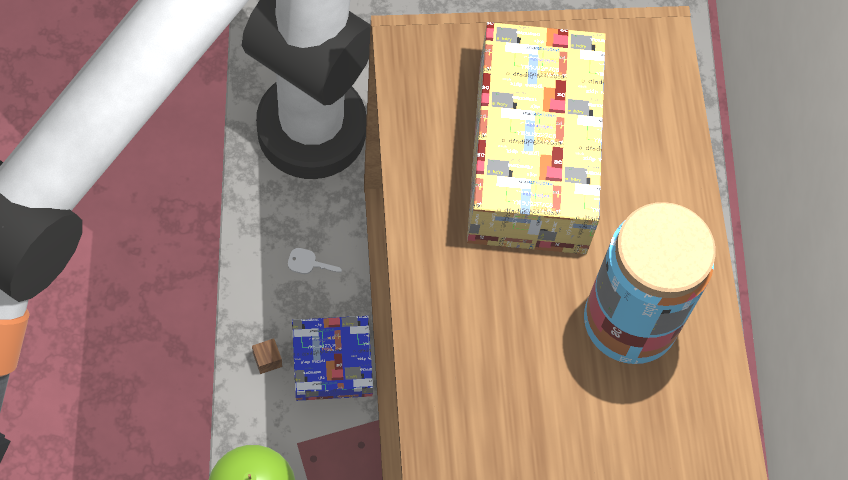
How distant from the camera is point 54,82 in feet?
7.649

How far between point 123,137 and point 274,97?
367 millimetres

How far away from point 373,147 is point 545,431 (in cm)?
44.1

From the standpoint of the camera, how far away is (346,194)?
62.88 inches

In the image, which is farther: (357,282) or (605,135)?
(357,282)

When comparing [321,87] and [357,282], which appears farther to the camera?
[357,282]

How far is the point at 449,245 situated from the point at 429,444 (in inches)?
6.54

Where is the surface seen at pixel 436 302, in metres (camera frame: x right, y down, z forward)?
(0.010, 0.049, 1.201)

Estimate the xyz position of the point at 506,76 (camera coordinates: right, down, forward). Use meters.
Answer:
(0.066, -0.130, 1.215)

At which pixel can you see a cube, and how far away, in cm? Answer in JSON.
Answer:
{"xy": [267, 356], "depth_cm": 149.4}

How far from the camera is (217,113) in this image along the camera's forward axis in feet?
7.627

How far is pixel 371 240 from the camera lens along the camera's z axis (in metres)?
1.565

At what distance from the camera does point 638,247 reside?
1.068m

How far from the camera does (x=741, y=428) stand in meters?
1.172

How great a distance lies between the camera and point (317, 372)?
4.872 ft

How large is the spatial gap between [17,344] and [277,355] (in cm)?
28.5

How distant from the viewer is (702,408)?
1177mm

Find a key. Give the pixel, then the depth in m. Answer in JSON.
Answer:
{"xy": [307, 262], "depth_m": 1.559}

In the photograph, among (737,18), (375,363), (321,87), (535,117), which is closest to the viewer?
(535,117)
